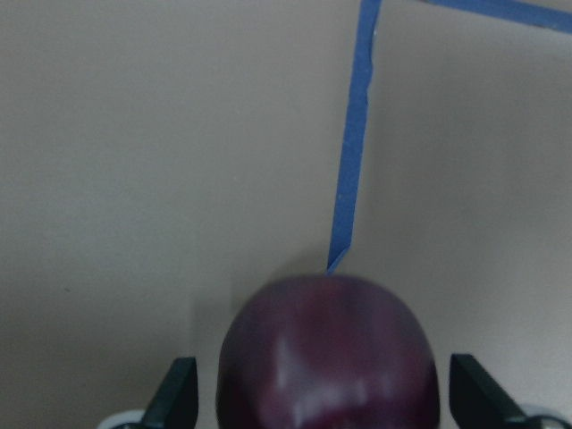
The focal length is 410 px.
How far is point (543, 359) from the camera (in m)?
0.212
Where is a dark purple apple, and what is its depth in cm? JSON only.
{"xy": [323, 352], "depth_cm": 15.1}
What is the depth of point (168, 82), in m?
0.178
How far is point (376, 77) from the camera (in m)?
0.191
